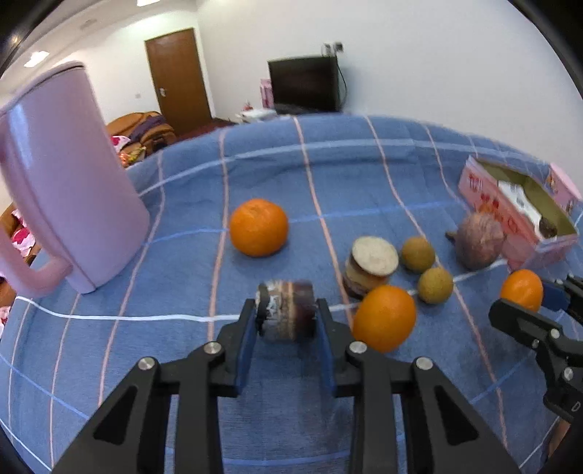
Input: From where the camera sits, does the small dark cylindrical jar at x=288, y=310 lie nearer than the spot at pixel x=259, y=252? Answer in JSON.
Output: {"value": true}
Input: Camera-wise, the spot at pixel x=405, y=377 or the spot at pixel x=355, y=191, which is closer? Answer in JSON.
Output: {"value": "spot at pixel x=405, y=377"}
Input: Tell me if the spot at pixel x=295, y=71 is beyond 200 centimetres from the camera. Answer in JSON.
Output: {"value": false}
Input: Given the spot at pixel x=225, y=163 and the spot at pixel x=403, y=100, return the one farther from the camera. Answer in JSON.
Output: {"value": "spot at pixel x=403, y=100"}
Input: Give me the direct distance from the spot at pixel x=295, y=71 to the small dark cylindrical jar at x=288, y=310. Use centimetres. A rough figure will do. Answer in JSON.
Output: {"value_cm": 178}
